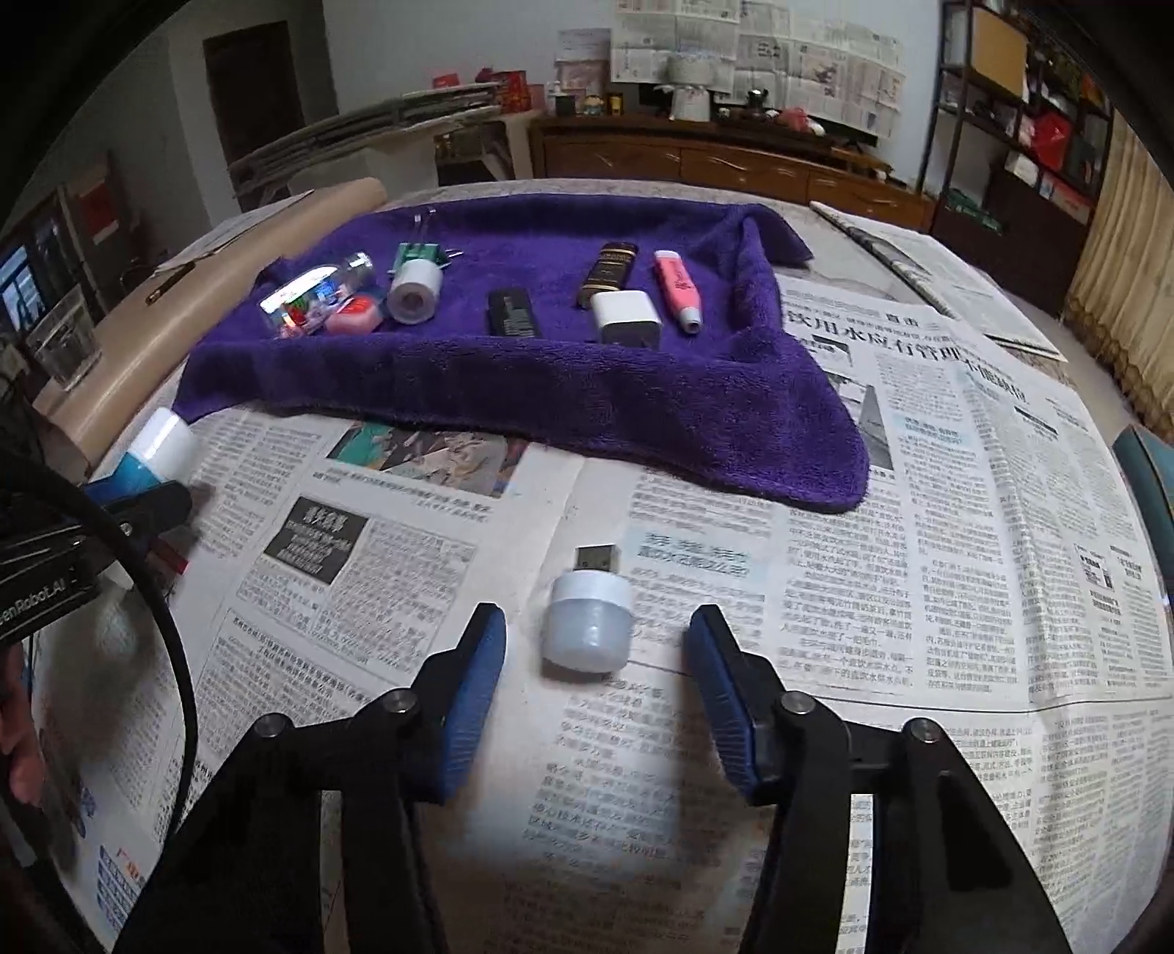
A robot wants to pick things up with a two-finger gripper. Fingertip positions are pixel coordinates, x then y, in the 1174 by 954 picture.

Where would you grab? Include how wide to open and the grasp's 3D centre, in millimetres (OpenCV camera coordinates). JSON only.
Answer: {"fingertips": [[511, 626], [668, 640]], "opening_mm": 44, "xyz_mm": [-2, 37, 121]}

